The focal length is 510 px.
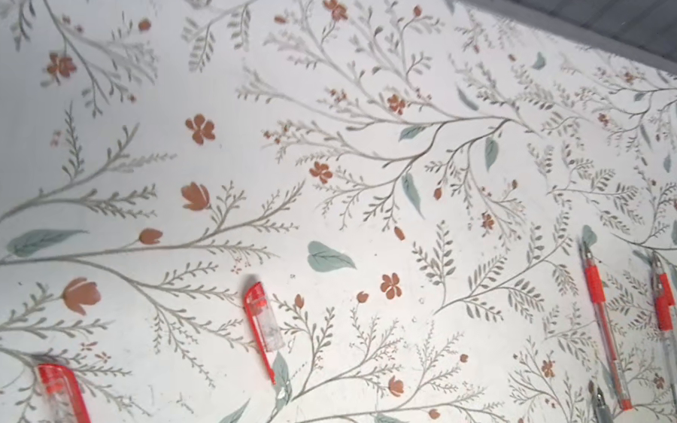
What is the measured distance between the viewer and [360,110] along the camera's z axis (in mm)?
365

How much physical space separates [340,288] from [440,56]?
21.7 centimetres

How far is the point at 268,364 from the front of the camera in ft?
0.866

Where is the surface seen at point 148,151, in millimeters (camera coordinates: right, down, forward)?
(-98, -27, 286)

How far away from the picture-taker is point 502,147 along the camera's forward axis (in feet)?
1.382

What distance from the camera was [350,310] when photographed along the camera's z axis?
0.302 metres

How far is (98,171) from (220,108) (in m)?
0.078

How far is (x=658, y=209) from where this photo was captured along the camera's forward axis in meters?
0.499

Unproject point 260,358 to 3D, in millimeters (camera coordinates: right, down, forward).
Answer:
(-40, 75, 268)

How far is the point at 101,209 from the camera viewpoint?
0.866 ft

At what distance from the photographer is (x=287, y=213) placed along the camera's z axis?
0.309 metres

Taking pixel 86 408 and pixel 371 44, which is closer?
pixel 86 408

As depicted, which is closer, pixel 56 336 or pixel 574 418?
pixel 56 336

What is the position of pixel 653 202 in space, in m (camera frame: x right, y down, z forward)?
(0.327, -0.008, 0.500)

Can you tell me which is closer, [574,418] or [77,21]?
[77,21]

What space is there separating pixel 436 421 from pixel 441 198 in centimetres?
14.9

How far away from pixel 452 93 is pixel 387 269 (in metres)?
0.163

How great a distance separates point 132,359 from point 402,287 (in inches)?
6.39

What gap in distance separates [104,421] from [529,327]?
28.3cm

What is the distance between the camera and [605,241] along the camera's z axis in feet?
1.443

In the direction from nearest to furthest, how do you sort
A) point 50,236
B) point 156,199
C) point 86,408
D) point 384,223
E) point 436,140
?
point 86,408 → point 50,236 → point 156,199 → point 384,223 → point 436,140

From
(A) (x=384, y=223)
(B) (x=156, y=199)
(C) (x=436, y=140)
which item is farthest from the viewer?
(C) (x=436, y=140)

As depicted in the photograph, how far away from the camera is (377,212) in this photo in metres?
0.339
